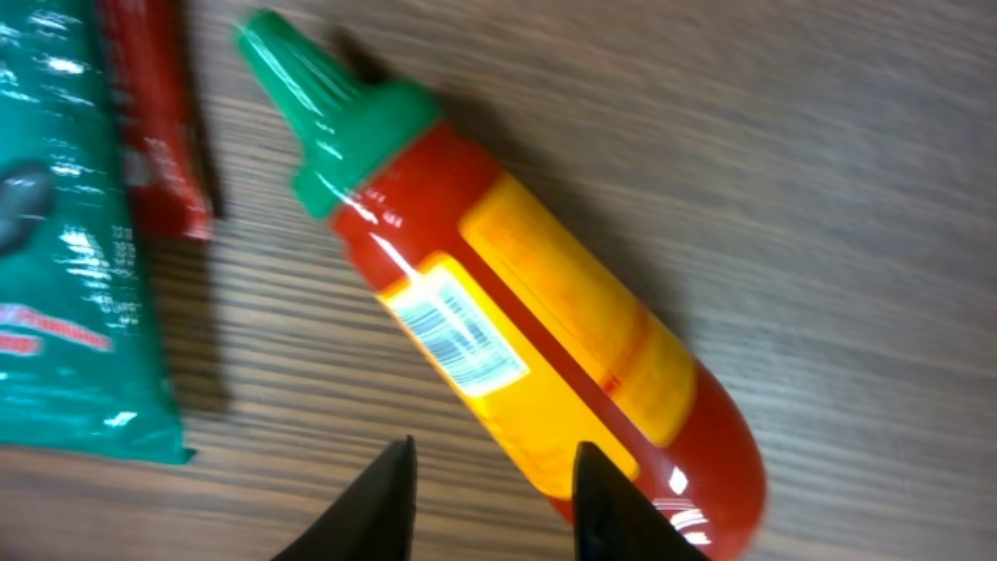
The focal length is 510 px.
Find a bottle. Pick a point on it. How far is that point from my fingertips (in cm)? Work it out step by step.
Where the fingertips would meet: pixel (492, 464), depth: about 9.5 cm
Bottle: pixel (569, 371), depth: about 11.6 cm
Forward = object depth - fingertip depth = 11.6 - 9.5 = 2.1 cm
Right of the fingertips: about 1.8 cm
Down from the fingertips: about -1.4 cm
Straight-line distance = sqrt(forward^2 + right^2 + down^2) = sqrt(2.1^2 + 1.8^2 + (-1.4)^2) = 3.1 cm
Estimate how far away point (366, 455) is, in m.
0.206
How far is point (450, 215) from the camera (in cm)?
11.0
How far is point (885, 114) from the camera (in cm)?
13.6
